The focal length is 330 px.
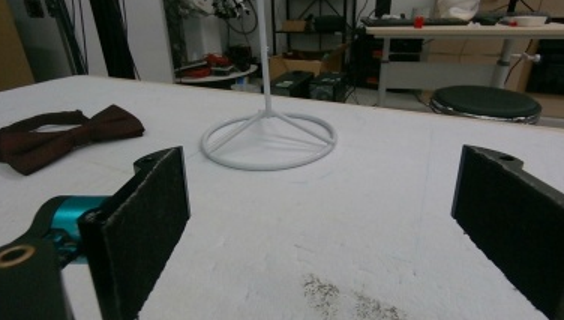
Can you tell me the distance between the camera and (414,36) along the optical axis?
1.26 m

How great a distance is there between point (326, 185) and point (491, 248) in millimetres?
168

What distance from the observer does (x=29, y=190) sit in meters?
0.26

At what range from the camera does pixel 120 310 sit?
0.07 metres

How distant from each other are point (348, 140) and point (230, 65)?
291.6 cm

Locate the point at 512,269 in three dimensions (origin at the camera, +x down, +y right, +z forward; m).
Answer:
(0.026, 0.055, 0.078)

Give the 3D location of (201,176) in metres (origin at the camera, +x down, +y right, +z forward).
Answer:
(0.013, -0.066, 0.270)

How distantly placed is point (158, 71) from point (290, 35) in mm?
1317

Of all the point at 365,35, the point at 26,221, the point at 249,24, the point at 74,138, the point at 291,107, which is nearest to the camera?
the point at 26,221

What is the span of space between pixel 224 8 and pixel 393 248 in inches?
126.02

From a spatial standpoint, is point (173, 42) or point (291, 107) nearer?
point (291, 107)

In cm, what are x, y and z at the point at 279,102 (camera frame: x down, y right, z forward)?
(-7.8, -0.3, 44.4)

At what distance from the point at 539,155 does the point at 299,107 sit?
0.26 m

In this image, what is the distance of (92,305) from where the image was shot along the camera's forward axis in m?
0.16

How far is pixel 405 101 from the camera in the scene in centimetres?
252.5

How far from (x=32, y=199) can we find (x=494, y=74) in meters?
1.94

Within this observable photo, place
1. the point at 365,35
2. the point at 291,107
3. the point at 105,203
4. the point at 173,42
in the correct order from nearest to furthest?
the point at 105,203
the point at 291,107
the point at 365,35
the point at 173,42

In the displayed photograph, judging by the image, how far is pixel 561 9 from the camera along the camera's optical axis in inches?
67.62

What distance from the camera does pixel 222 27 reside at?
10.925 ft

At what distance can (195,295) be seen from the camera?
16.5 cm

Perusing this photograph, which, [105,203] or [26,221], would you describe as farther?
[26,221]

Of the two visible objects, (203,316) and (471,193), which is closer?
(471,193)

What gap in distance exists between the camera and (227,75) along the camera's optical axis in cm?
296.3
